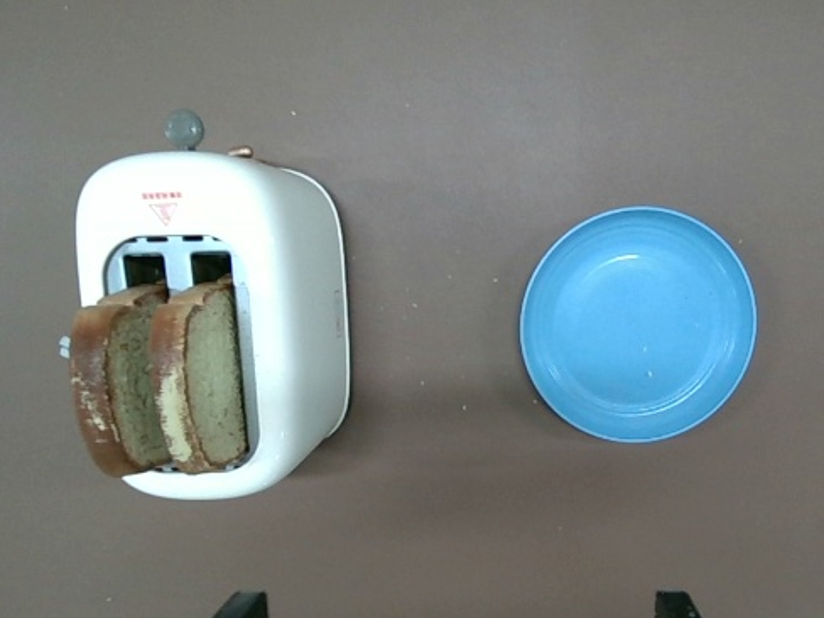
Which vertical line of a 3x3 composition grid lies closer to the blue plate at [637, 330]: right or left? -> right
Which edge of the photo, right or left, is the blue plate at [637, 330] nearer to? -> right
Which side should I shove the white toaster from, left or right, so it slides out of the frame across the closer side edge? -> right
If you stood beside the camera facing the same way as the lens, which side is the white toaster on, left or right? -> left
